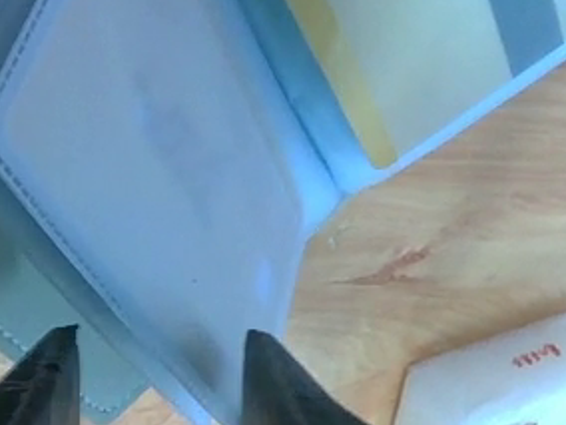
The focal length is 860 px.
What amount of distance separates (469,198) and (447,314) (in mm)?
41

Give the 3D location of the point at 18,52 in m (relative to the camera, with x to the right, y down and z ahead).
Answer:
(-0.034, -0.021, 0.108)

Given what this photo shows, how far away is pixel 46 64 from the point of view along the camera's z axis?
11.2 cm

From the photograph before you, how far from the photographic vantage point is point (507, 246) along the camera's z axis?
0.819 feet

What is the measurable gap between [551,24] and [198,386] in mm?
102

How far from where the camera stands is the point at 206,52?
14.7 cm

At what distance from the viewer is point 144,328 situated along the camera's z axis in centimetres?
12.7

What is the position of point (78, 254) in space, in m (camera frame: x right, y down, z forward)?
(-0.028, 0.006, 0.115)

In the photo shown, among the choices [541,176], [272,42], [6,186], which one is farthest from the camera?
[541,176]

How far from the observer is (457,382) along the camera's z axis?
0.819 feet

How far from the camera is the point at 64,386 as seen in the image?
0.406ft

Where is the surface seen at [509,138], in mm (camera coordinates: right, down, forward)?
(55, -18, 225)

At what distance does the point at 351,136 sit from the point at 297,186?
15mm

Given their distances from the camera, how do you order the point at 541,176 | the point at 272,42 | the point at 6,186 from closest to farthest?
the point at 6,186, the point at 272,42, the point at 541,176

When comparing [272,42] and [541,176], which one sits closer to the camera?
[272,42]

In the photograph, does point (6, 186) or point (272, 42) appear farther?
point (272, 42)

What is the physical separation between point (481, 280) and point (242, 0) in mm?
130

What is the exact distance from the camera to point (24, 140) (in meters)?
0.108

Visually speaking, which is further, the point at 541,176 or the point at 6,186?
the point at 541,176

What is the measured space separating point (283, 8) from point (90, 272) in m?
0.065

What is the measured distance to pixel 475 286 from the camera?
0.253 m

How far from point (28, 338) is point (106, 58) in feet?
0.181

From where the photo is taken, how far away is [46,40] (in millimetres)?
113
